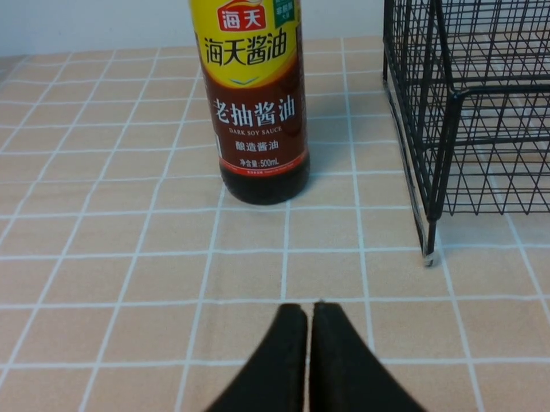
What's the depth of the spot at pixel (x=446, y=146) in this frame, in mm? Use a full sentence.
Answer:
From the viewpoint of this photo, the spot at pixel (x=446, y=146) is 257 mm away.
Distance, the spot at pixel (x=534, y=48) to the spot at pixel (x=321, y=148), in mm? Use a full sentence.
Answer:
Taking depth into account, the spot at pixel (x=534, y=48) and the spot at pixel (x=321, y=148) are 247 mm apart.
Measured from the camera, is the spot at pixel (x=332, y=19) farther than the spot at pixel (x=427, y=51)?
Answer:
yep
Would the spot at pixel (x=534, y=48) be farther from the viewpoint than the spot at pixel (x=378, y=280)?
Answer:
yep
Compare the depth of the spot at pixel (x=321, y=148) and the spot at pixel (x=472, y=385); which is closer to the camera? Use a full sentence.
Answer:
Between the spot at pixel (x=321, y=148) and the spot at pixel (x=472, y=385), the one more in the foreground is the spot at pixel (x=472, y=385).
